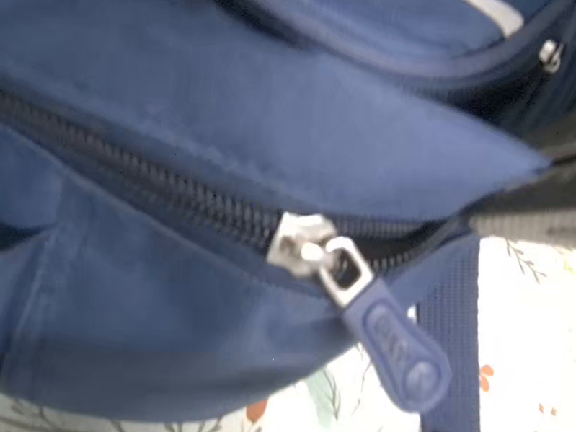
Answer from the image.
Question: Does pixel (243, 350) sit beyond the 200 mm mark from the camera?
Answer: no

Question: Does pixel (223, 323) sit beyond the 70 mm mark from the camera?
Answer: yes

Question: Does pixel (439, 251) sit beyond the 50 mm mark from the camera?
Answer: yes

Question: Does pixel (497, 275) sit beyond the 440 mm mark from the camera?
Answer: no

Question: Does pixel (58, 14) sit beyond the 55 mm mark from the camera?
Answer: yes

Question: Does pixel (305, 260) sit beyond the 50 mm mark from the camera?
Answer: yes

